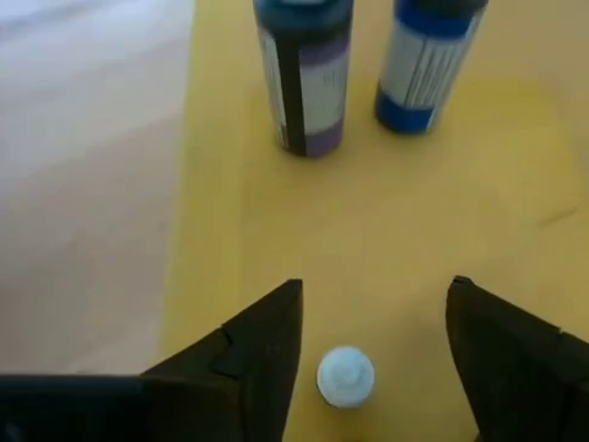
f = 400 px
From where the picture was taken, the spot at pixel column 284, row 325 is about 86 mm away.
The spot at pixel column 129, row 205 is at a depth of 192 mm.
The spot at pixel column 254, row 253 sits 178 mm from the camera.
The real-world distance between the spot at pixel column 60, row 211 and the spot at pixel column 231, row 285 is approximately 90 mm.
The distance between the lens and the spot at pixel column 60, row 211 is 193 mm.
The spot at pixel column 506, row 344 has a depth from the camera of 70 mm.
The camera is separated from the spot at pixel column 231, row 285 by 171 mm.
